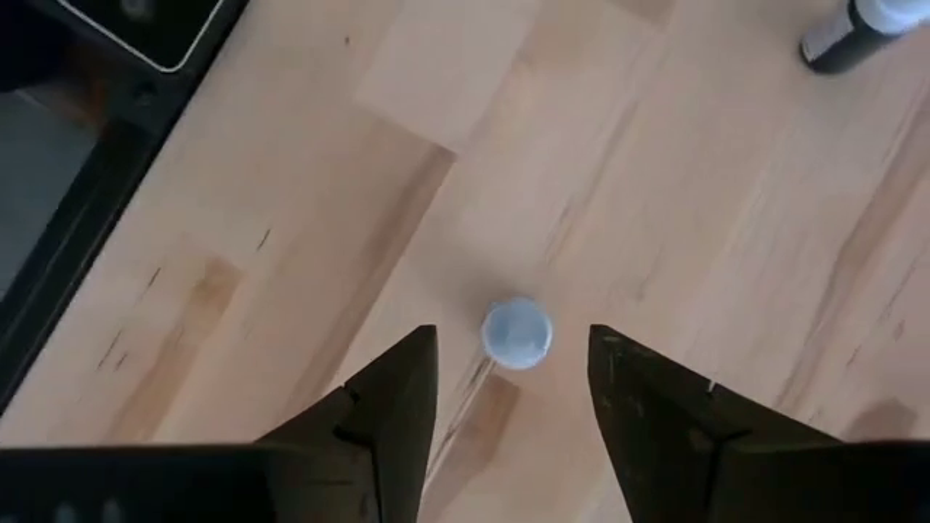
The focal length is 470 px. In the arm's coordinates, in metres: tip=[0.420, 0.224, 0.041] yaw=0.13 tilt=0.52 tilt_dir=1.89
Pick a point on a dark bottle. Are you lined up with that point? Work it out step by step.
Dark bottle: at (890, 22)
Going straight down, the gripper lands at: (516, 342)
Offset right in the image ~ 0.101 m
Offset up in the image ~ 0.086 m
Image right, in the arm's axes = (cos(yaw), sin(yaw)) = (cos(0.13), sin(0.13)) = (0.992, 0.130)
Image up, in the arm's axes = (-sin(yaw), cos(yaw)) = (-0.130, 0.992)
Move = offset right * image right + offset up * image up = 0.101 * (0.992, 0.130) + 0.086 * (-0.130, 0.992) = (0.089, 0.098) m
Goal = tip + move = (0.420, 0.224) + (0.089, 0.098) = (0.509, 0.322) m
Distance to move = sqrt(0.089**2 + 0.098**2) = 0.132 m
Lined up (within 0.02 m)? 0.132 >= 0.02, so no
